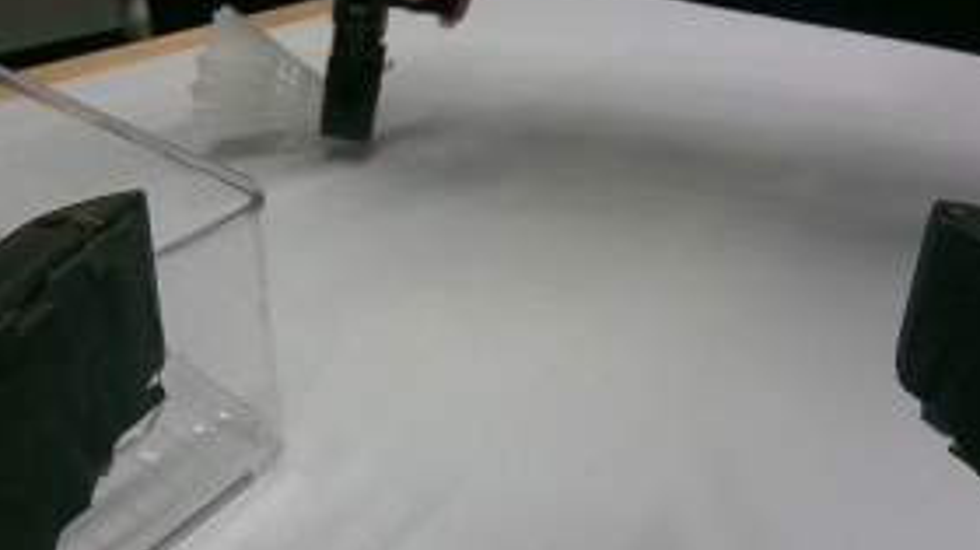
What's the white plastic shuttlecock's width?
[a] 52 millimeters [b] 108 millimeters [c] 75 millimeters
a
